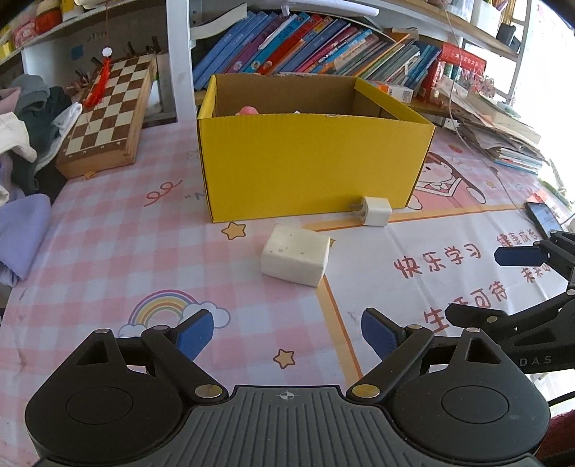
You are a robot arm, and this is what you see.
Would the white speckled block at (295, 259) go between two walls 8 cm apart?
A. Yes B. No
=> A. Yes
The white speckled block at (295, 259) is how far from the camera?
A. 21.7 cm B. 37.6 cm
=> A. 21.7 cm
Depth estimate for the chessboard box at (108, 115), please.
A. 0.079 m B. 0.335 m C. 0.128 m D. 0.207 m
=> B. 0.335 m
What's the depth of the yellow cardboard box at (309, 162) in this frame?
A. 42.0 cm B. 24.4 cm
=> B. 24.4 cm
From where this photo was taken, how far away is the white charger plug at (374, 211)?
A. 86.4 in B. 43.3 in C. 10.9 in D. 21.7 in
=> C. 10.9 in
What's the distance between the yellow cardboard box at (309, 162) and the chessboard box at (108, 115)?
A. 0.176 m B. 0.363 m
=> B. 0.363 m
